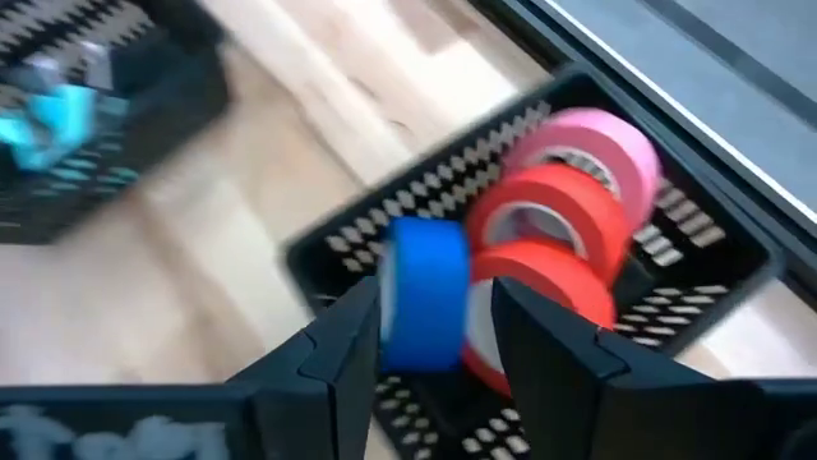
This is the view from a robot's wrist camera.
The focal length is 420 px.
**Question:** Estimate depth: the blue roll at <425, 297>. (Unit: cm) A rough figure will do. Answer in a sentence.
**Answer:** The distance from the camera to the blue roll at <425, 297> is 14 cm.

